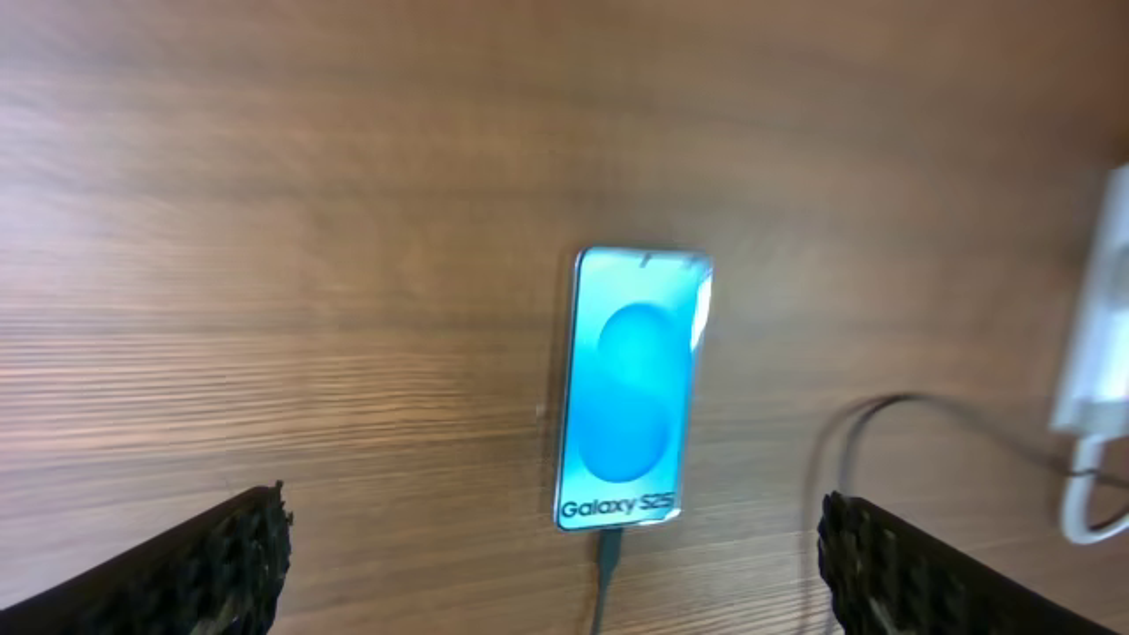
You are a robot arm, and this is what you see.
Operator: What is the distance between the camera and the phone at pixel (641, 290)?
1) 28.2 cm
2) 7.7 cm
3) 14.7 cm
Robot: 1
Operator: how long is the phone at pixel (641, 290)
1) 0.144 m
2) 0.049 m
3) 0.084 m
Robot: 1
